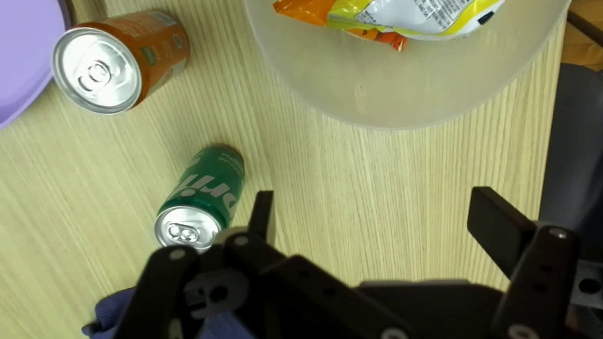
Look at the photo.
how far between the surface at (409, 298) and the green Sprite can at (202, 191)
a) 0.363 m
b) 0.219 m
b) 0.219 m

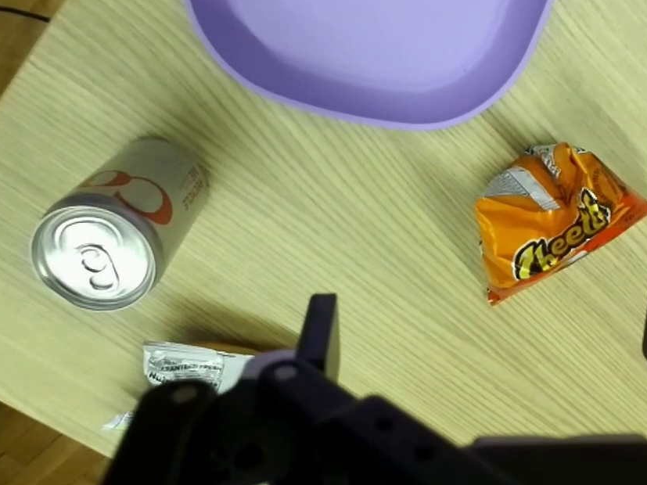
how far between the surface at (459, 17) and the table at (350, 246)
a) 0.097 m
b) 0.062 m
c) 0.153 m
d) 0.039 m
c) 0.153 m

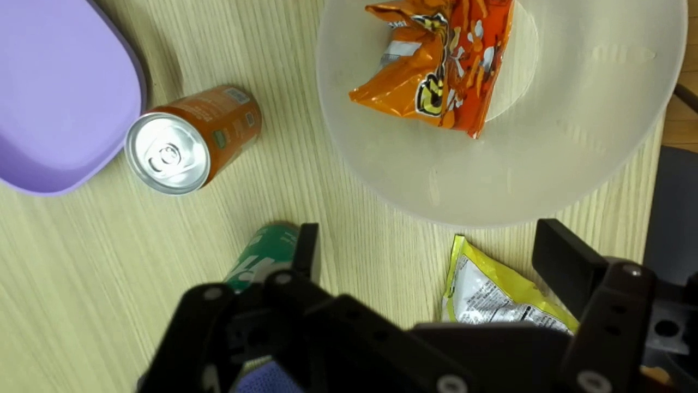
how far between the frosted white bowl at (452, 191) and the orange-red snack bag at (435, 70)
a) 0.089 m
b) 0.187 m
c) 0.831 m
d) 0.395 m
a) 0.089 m

